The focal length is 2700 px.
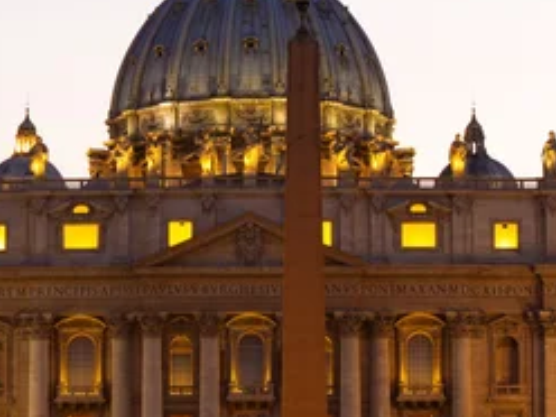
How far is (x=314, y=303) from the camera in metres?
51.3

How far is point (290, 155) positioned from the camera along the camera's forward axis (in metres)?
53.5

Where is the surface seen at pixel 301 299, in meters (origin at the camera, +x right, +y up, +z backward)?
(0.45, -1.73, -51.49)

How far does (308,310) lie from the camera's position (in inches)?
2027

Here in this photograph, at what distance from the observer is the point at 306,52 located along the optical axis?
54.1m

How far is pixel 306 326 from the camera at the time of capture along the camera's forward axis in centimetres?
5126

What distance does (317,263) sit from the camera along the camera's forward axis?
51.8m

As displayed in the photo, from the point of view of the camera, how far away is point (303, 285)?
5162 cm

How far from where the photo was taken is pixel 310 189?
174 feet

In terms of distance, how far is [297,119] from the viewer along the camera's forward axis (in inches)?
2140

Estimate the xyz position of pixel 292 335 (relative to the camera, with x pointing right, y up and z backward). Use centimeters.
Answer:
(28, -239, -5107)
